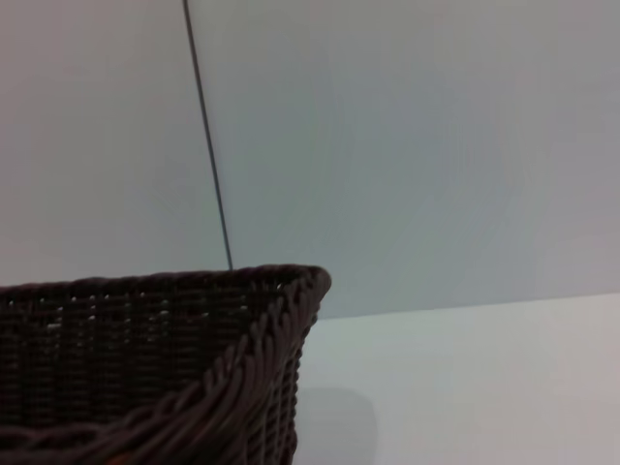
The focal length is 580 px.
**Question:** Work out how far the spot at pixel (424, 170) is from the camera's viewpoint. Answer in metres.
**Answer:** Maybe 0.462 m.

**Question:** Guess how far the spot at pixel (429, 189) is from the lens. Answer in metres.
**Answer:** It's roughly 0.467 m from the lens.

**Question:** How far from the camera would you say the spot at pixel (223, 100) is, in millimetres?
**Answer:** About 465 mm.

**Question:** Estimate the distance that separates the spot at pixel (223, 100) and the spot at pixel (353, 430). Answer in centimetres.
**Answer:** Around 26.9 cm.

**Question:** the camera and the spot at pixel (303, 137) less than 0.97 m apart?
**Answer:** yep

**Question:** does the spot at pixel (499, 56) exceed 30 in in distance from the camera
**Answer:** nope

